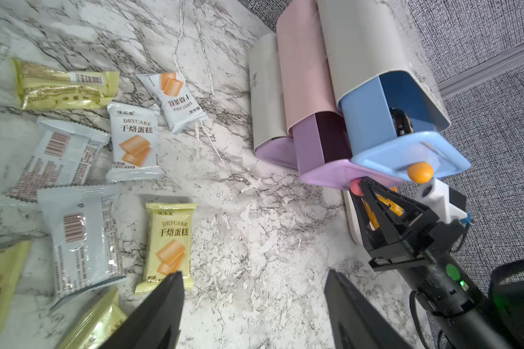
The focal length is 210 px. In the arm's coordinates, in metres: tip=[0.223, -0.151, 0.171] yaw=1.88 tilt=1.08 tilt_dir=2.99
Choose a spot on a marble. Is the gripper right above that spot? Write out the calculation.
Marble: pixel (152, 18)
Where the gripper would land: (151, 276)
Error right in the image ≈ -0.054 m
Error up in the image ≈ 0.313 m
Image right, in the arm's axes = (cos(yaw), sin(yaw)) = (cos(1.88), sin(1.88)) = (-0.304, 0.953)
Image up, in the arm's axes = (-sin(yaw), cos(yaw)) = (-0.953, -0.304)
Move = error right × image right + error up × image up = -0.054 × (-0.304, 0.953) + 0.313 × (-0.953, -0.304) = (-0.282, -0.147) m
New position = tip + move = (0.223, -0.151) + (-0.282, -0.147) = (-0.059, -0.298) m
Distance to move = √((-0.282)² + (-0.147)²) = 0.318 m
Lined up (within 0.02 m)? 0.318 ≥ 0.02, so no
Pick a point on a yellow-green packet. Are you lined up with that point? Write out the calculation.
Yellow-green packet: pixel (103, 319)
Where the gripper would land: (151, 276)
Error right in the image ≈ -0.032 m
Error up in the image ≈ -0.028 m
Image right, in the arm's axes = (cos(yaw), sin(yaw)) = (cos(1.88), sin(1.88)) = (-0.304, 0.953)
Image up, in the arm's axes = (-sin(yaw), cos(yaw)) = (-0.953, -0.304)
Move = error right × image right + error up × image up = -0.032 × (-0.304, 0.953) + (-0.028) × (-0.953, -0.304) = (0.036, -0.022) m
New position = tip + move = (0.223, -0.151) + (0.036, -0.022) = (0.259, -0.173) m
Distance to move = √(0.036² + (-0.022)²) = 0.042 m
Lined up (within 0.02 m)? 0.042 ≥ 0.02, so no
